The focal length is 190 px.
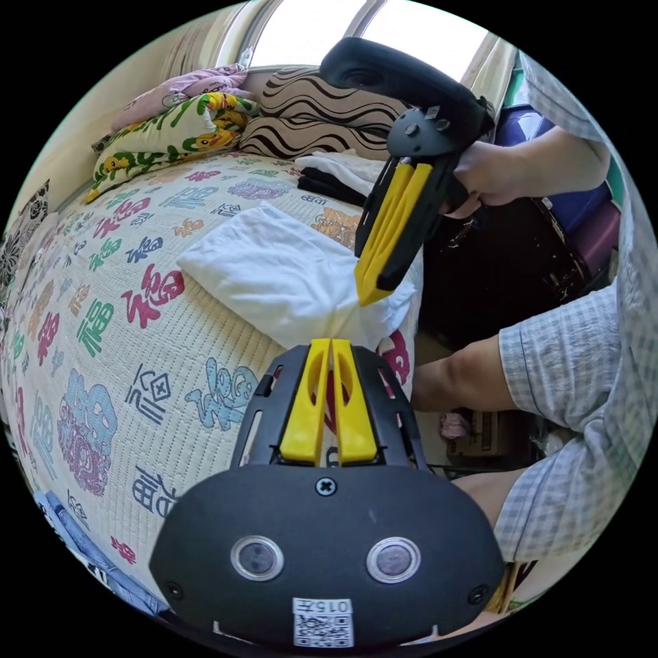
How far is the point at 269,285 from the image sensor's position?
0.221 m

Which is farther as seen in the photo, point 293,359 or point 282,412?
point 293,359

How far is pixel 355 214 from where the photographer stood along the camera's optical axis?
16.76 inches

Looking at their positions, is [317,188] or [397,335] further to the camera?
[317,188]

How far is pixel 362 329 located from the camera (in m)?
0.229

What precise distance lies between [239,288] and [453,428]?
3.072 feet

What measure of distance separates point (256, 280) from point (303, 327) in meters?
0.086

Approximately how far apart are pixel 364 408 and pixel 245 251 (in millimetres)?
265

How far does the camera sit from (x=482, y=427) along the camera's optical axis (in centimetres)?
56.4

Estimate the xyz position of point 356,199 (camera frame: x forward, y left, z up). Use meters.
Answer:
(0.448, -0.068, 0.378)

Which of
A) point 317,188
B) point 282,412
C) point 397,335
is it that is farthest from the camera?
point 317,188

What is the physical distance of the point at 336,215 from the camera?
1.300ft

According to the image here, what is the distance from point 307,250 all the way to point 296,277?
7.6 centimetres

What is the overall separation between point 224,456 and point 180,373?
10.3 cm

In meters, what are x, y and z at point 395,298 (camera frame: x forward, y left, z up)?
(0.270, -0.093, 0.056)

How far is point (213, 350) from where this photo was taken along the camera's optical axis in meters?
0.199

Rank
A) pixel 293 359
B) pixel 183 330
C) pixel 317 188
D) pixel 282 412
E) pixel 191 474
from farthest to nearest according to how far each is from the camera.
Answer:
pixel 317 188
pixel 183 330
pixel 191 474
pixel 293 359
pixel 282 412

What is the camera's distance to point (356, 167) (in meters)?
0.426

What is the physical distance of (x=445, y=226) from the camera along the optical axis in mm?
515

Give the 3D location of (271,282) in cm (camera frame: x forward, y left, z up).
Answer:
(22.4, 7.4, 6.6)

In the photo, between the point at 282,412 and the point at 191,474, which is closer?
the point at 282,412

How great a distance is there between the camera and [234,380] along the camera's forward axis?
193 mm
